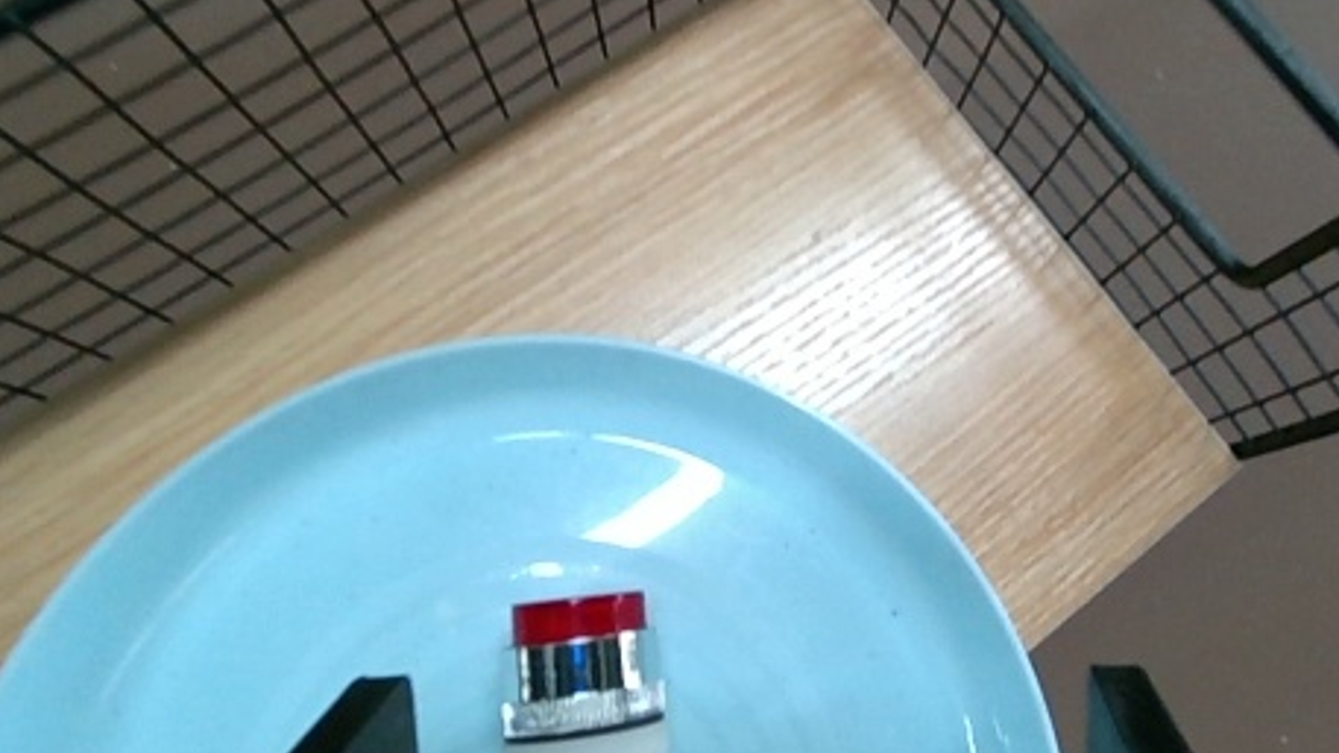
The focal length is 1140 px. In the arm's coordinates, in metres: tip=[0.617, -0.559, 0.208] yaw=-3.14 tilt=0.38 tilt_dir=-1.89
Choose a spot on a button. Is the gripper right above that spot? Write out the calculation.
Button: at (578, 684)
Where the gripper would land: (743, 672)
Gap right in the picture ≈ -0.028 m
Gap up in the picture ≈ 0.000 m
Picture right, in the arm's axes = (cos(yaw), sin(yaw)) = (cos(-3.14), sin(-3.14)) = (-1.000, -0.002)
Picture up, in the arm's axes = (-sin(yaw), cos(yaw)) = (0.002, -1.000)
Move = gap right · picture right + gap up · picture up = -0.028 · (-1.000, -0.002) + 0.000 · (0.002, -1.000) = (0.028, 0.000) m
Target = tip + move = (0.617, -0.559) + (0.028, 0.000) = (0.645, -0.559) m
Length of the move = √(0.028² + 0.000²) = 0.028 m
Lined up (within 0.02 m)? 0.028 ≥ 0.02, so no
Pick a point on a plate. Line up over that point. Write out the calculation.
Plate: at (883, 728)
Where the gripper would land: (743, 672)
Gap right in the picture ≈ 0.027 m
Gap up in the picture ≈ -0.011 m
Picture right, in the arm's axes = (cos(yaw), sin(yaw)) = (cos(-3.14), sin(-3.14)) = (-1.000, -0.002)
Picture up, in the arm's axes = (-sin(yaw), cos(yaw)) = (0.002, -1.000)
Move = gap right · picture right + gap up · picture up = 0.027 · (-1.000, -0.002) + (-0.011) · (0.002, -1.000) = (-0.027, 0.011) m
Target = tip + move = (0.617, -0.559) + (-0.027, 0.011) = (0.590, -0.548) m
Length of the move = √((-0.027)² + 0.011²) = 0.029 m
Lined up before moving (within 0.02 m)? 0.029 ≥ 0.02, so no
